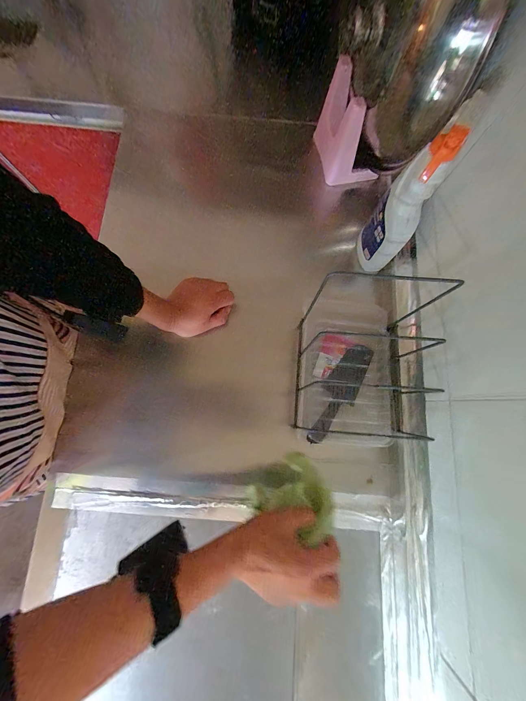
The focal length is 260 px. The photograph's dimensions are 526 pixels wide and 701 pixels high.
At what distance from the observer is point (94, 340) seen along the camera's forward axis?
0.450m

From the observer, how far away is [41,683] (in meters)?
0.176

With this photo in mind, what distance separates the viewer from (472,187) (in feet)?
1.180

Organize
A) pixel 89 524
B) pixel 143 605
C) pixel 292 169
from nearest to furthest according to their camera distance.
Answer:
pixel 143 605 < pixel 89 524 < pixel 292 169

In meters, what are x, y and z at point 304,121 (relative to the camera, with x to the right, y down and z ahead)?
(0.076, -0.420, 0.480)

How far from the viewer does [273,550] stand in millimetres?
267

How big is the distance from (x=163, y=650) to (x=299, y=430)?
34.3 cm

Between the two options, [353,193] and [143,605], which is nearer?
[143,605]

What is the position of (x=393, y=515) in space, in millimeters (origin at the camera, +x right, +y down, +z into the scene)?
(198, 250, 397)

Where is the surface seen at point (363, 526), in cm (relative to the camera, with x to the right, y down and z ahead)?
(15.1, 26.5, 39.3)

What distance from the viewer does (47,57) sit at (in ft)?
2.484

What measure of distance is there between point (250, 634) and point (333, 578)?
0.212m

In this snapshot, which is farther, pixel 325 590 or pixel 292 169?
pixel 292 169

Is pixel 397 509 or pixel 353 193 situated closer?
pixel 397 509

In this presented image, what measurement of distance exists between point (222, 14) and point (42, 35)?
1.683ft

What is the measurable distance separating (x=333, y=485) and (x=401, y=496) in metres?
0.104

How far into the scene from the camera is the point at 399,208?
1.194ft

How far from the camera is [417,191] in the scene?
0.333 metres

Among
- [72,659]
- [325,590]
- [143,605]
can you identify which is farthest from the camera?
[325,590]

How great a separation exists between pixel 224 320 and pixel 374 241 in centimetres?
27.6

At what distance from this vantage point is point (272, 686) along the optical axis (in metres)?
0.352

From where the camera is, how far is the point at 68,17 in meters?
0.707
